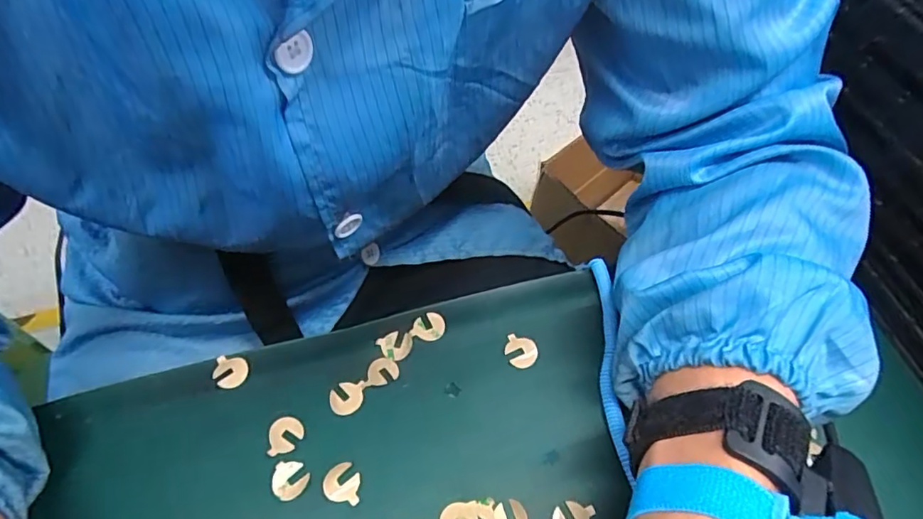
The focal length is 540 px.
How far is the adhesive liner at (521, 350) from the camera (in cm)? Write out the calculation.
Edges: (521, 336), (521, 369)
True size ≈ 1.8 cm
Apparent size = 369 - 336 = 33 px
Distance = focal length * true size / apparent size = 540 * 1.8 / 33 = 29.5 cm
